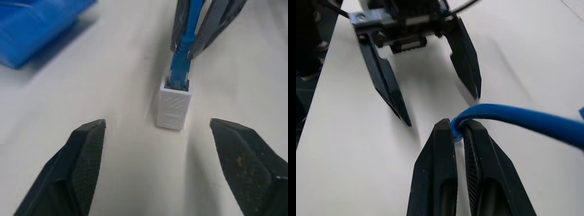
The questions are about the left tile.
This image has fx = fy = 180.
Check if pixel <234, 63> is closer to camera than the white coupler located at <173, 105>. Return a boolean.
false
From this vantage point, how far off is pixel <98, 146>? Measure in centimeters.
It's about 8.7cm away.
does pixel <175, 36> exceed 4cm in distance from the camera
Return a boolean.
true
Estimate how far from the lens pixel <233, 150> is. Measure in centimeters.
The depth is 7.7cm.
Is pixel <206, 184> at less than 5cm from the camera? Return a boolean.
false
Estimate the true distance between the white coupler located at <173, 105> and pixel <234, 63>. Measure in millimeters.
Roughly 107mm in a straight line.
